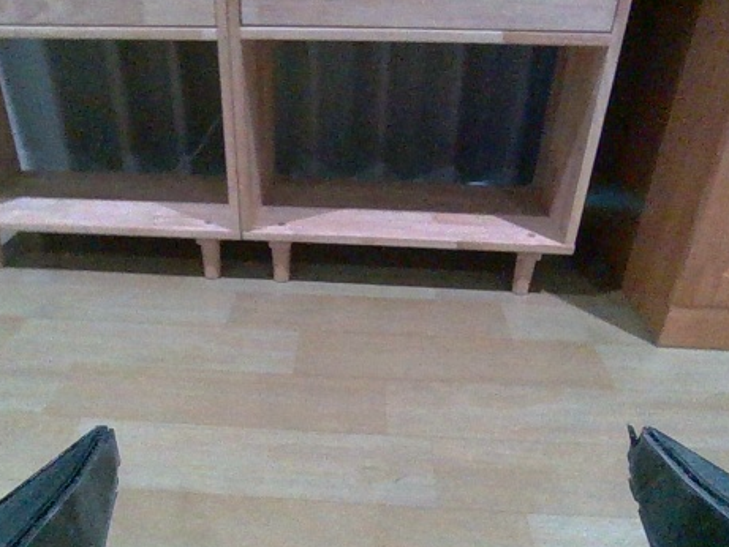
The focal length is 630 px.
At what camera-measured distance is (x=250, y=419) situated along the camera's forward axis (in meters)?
0.862

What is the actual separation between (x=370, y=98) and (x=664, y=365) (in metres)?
0.751

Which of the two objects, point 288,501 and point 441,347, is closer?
point 288,501

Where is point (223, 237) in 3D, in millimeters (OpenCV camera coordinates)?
(-263, -66, 1162)

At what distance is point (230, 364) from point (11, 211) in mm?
598

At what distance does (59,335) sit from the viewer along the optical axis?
100.4 centimetres

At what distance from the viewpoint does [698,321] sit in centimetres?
105.0

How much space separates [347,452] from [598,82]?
27.34 inches

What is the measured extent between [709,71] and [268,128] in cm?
73.2

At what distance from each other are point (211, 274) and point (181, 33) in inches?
16.74

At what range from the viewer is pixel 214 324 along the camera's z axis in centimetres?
105.7

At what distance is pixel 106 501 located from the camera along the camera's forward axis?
3.61 inches

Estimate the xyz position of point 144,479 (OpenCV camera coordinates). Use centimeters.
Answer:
(-27.5, 25.9, 75.7)

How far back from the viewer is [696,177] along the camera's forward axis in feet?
3.208

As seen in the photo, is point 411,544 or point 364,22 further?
point 364,22

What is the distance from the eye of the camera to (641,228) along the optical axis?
1126 millimetres

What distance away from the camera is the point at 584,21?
972 mm

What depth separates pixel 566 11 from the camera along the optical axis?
0.966 meters

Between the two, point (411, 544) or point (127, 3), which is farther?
point (127, 3)

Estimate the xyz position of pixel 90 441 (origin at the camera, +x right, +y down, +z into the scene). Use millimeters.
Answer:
(-40, 25, 88)

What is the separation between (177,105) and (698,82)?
0.946 metres
